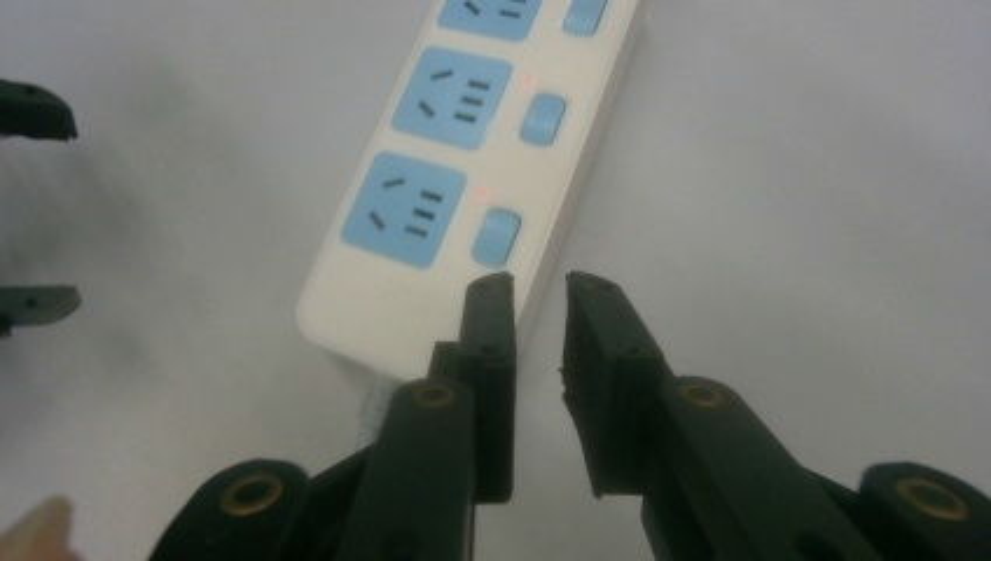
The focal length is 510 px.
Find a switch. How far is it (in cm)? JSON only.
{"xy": [501, 225], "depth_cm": 15.8}
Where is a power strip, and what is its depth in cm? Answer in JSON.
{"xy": [459, 202], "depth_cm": 16.2}
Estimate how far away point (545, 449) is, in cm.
16.9
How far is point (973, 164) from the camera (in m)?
0.17
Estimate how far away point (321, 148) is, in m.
0.21
